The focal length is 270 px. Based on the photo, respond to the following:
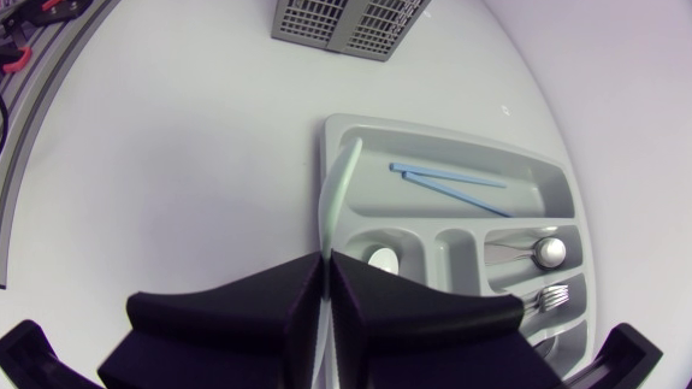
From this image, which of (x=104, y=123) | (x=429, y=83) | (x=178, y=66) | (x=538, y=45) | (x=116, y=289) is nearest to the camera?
(x=116, y=289)

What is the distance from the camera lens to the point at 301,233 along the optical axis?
0.198m

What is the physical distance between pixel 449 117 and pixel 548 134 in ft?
1.098

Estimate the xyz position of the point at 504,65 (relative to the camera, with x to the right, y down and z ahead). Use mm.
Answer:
(361, -282, 488)

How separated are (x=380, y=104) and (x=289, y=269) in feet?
0.781

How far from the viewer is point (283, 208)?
199mm

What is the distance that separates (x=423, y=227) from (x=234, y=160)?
14.9cm

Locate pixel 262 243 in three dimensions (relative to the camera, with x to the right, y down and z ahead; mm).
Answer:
(-58, 35, 184)

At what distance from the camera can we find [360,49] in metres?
0.283

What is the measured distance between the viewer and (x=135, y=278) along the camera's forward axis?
0.458ft

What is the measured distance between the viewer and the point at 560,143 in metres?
0.473

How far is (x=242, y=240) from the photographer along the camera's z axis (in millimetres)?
180

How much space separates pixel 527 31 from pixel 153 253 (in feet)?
3.069

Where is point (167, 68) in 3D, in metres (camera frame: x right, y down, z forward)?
(-0.168, -0.120, 0.199)

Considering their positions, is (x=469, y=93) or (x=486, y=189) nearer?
(x=486, y=189)

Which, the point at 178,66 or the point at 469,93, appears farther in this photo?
the point at 469,93

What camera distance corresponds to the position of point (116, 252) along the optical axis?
0.138 meters

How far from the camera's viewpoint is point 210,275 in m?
0.163

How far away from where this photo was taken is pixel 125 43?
187 mm

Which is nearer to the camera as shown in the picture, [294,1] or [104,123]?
[104,123]

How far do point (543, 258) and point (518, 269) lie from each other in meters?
0.052

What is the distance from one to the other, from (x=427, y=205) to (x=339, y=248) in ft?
0.384

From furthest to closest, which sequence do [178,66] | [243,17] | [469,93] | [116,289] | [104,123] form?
[469,93] → [243,17] → [178,66] → [104,123] → [116,289]
